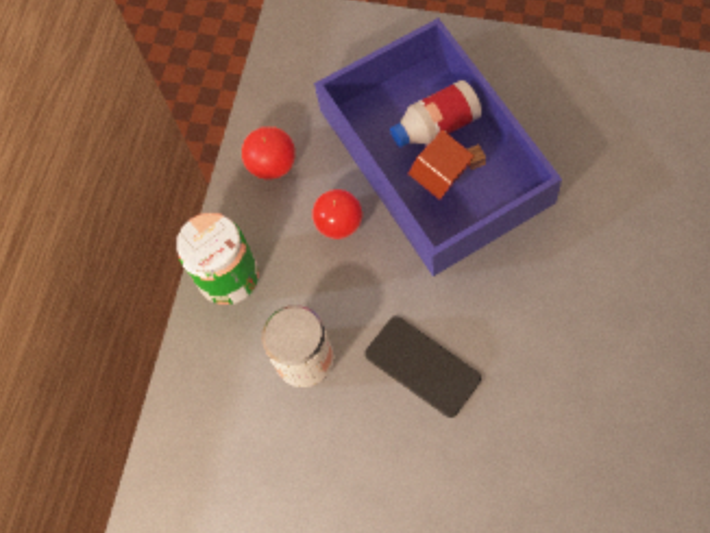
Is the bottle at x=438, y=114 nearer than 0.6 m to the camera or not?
No.
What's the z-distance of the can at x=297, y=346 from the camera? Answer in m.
I'd say 1.17 m.
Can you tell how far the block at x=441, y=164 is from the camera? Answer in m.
Maybe 1.26 m.
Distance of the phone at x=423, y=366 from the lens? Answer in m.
Maybe 1.26 m.
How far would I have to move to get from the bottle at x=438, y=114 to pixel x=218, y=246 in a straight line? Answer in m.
Somewhere around 0.34 m.
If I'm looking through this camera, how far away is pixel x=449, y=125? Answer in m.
1.32 m.
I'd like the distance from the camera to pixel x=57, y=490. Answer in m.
I'd estimate 1.78 m.
